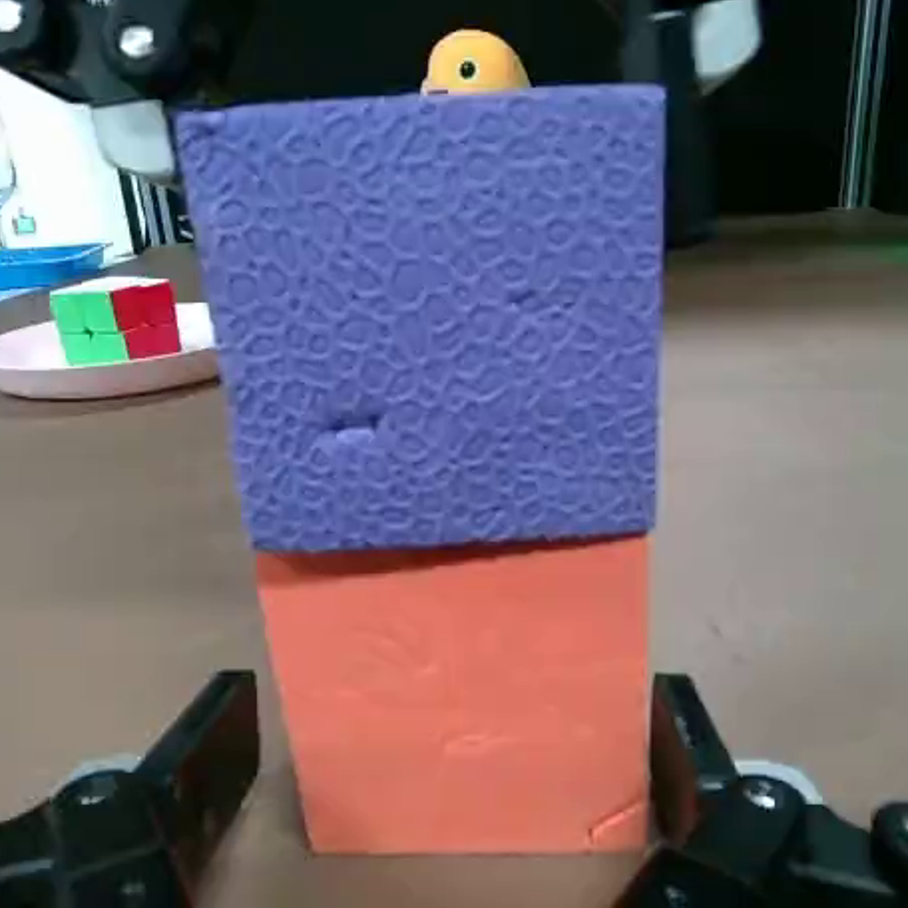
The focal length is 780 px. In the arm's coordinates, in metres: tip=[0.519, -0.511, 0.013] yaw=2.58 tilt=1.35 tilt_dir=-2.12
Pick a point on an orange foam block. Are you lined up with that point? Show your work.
Orange foam block: at (454, 691)
Going straight down, the gripper lands at: (464, 750)
Offset right in the image ≈ 0.003 m
Offset up in the image ≈ -0.023 m (measured in the arm's xy plane; from this camera angle, the point appears above the landing spot)
Image right, in the arm's axes = (cos(yaw), sin(yaw)) = (cos(2.58), sin(2.58)) = (-0.846, 0.533)
Image up, in the arm's axes = (-sin(yaw), cos(yaw)) = (-0.533, -0.846)
Move = offset right × image right + offset up × image up = 0.003 × (-0.846, 0.533) + (-0.023) × (-0.533, -0.846) = (0.010, 0.021) m
Goal = tip + move = (0.519, -0.511) + (0.010, 0.021) = (0.529, -0.490) m
Distance to move = √(0.010² + 0.021²) = 0.023 m
Lined up (within 0.02 m)? 0.023 ≥ 0.02, so no
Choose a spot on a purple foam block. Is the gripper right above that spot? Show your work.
Purple foam block: at (439, 311)
Going straight down, the gripper lands at: (464, 750)
Offset right in the image ≈ 0.006 m (measured in the arm's xy plane; from this camera angle, the point appears left of the landing spot)
Offset up in the image ≈ -0.023 m (measured in the arm's xy plane; from this camera angle, the point appears above the landing spot)
Image right, in the arm's axes = (cos(yaw), sin(yaw)) = (cos(2.58), sin(2.58)) = (-0.846, 0.533)
Image up, in the arm's axes = (-sin(yaw), cos(yaw)) = (-0.533, -0.846)
Move = offset right × image right + offset up × image up = 0.006 × (-0.846, 0.533) + (-0.023) × (-0.533, -0.846) = (0.007, 0.023) m
Goal = tip + move = (0.519, -0.511) + (0.007, 0.023) = (0.526, -0.488) m
Distance to move = √(0.007² + 0.023²) = 0.024 m
Lined up (within 0.02 m)? 0.024 ≥ 0.02, so no
